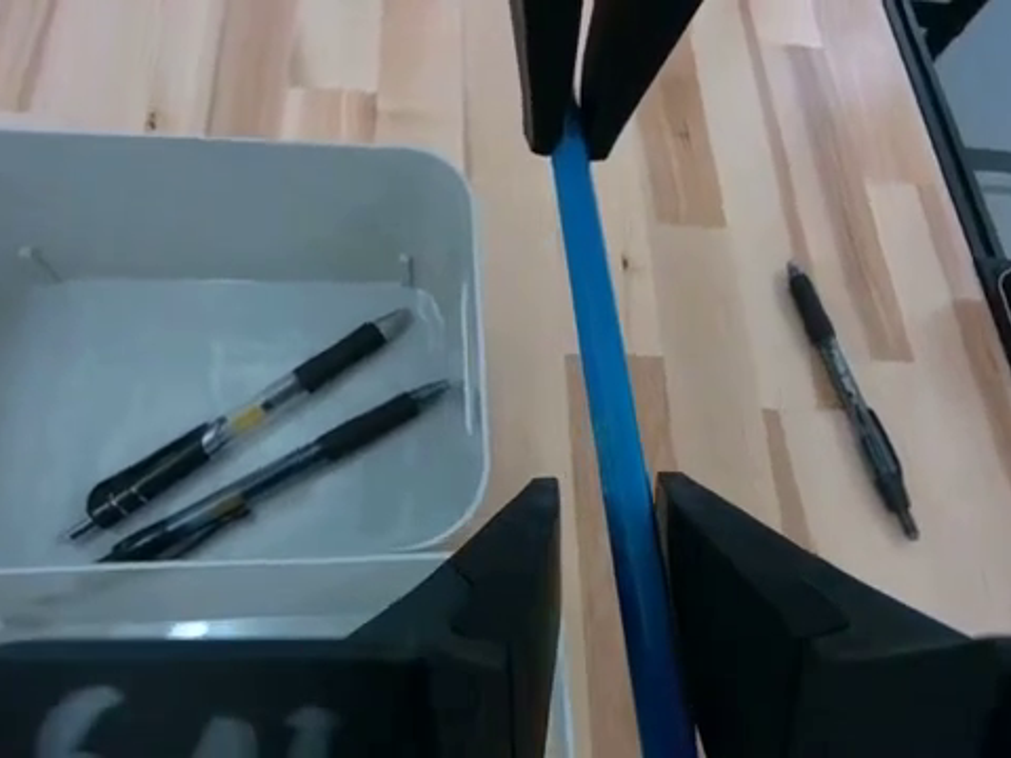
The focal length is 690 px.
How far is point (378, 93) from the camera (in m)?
0.349
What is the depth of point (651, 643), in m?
0.089
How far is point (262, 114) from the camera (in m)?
0.333
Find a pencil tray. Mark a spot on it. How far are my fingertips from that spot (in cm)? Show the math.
Where the fingertips would meet: pixel (605, 505), depth ~ 11.0 cm
Pencil tray: pixel (110, 276), depth ~ 28.2 cm
Forward = object depth - fingertip depth = 28.2 - 11.0 = 17.2 cm
Right of the fingertips ~ -19.0 cm
Down from the fingertips ~ -6.4 cm
Distance = sqrt(forward**2 + right**2 + down**2) = sqrt(17.2**2 + (-19.0)**2 + (-6.4)**2) = 26.4 cm
